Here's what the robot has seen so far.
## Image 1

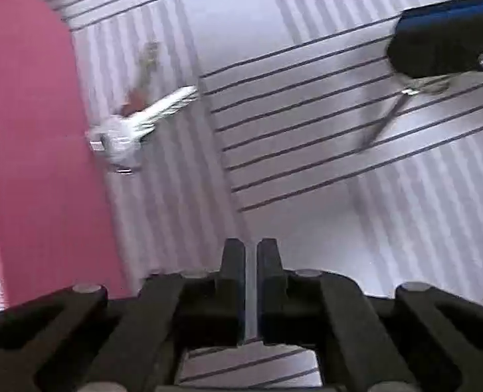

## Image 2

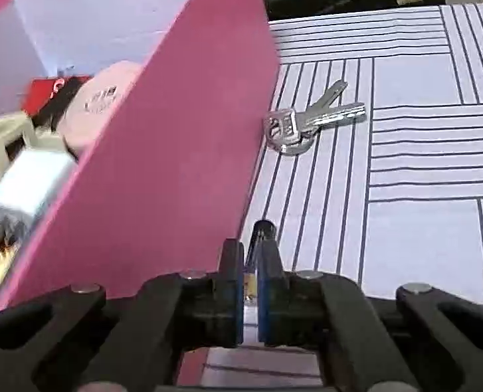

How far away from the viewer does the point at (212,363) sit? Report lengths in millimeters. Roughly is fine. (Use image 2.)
From the lens, the point at (212,363) is about 200 millimetres away.
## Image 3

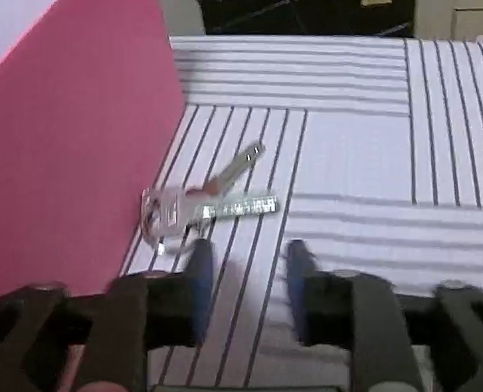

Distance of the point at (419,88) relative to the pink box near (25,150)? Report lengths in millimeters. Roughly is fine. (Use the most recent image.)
From the pink box near (25,150) to the point at (419,88) it is 211 millimetres.
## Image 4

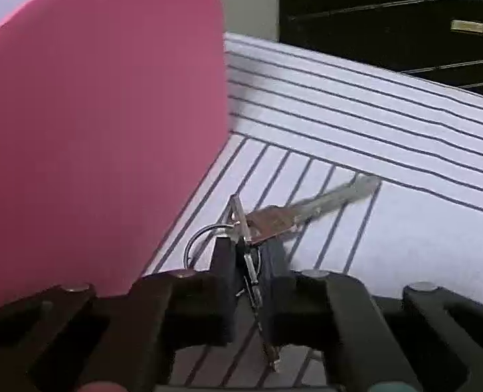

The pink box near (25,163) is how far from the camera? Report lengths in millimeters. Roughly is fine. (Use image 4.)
The distance from the camera to the pink box near (25,163) is 99 millimetres.
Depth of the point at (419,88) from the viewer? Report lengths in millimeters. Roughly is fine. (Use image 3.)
Measured from the camera, the point at (419,88) is 262 millimetres away.
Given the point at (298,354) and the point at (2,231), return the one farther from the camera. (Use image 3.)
As for the point at (298,354) and the point at (2,231), the farther away is the point at (298,354).
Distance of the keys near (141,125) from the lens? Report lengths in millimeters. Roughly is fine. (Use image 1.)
The keys near (141,125) are at a depth of 256 millimetres.
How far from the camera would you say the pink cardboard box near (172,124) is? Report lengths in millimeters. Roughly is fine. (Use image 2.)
The distance between the camera and the pink cardboard box near (172,124) comes out to 178 millimetres.
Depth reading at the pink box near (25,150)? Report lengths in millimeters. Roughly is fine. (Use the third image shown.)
Looking through the camera, the pink box near (25,150) is about 136 millimetres away.
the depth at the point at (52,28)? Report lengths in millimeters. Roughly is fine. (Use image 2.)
The point at (52,28) appears at a camera distance of 361 millimetres.
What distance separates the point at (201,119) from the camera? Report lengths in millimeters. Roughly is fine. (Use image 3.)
Measured from the camera, the point at (201,119) is 266 millimetres away.
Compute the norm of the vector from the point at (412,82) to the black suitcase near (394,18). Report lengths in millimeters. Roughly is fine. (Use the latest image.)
In the real scene, the point at (412,82) and the black suitcase near (394,18) are separated by 455 millimetres, point to point.
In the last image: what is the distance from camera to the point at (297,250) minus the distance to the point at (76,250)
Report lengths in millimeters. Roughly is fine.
The front-to-back separation from the point at (76,250) back to the point at (297,250) is 50 millimetres.
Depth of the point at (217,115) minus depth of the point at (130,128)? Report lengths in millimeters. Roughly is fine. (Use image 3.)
The additional distance from the camera to the point at (217,115), beyond the point at (130,128), is 60 millimetres.
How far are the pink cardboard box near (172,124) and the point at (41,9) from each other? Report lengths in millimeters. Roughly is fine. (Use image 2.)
In the real scene, the pink cardboard box near (172,124) and the point at (41,9) are separated by 248 millimetres, point to point.
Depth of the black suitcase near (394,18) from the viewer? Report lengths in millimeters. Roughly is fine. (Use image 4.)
The z-distance from the camera to the black suitcase near (394,18) is 634 millimetres.
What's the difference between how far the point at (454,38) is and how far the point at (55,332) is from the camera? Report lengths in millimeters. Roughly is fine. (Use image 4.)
The offset in depth of the point at (454,38) relative to the point at (55,332) is 552 millimetres.
